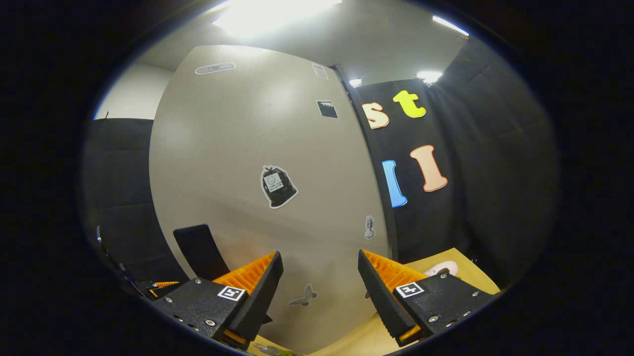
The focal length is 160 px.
Input: closer one? the surface at [417, 199] / the surface at [415, 83]
A: the surface at [415, 83] B: the surface at [417, 199]
Output: B
Input: Identify the one closer to the camera: the surface at [401, 247] or the surface at [390, 229].
A: the surface at [390, 229] B: the surface at [401, 247]
Output: A
Input: Where along the depth axis is the surface at [441, 232], counting from the camera?
A: 62.4 cm B: 87.7 cm
Output: A
Input: How far into the scene is the surface at [369, 68], counting from the camera?
A: 180.8 cm B: 97.3 cm
Output: B
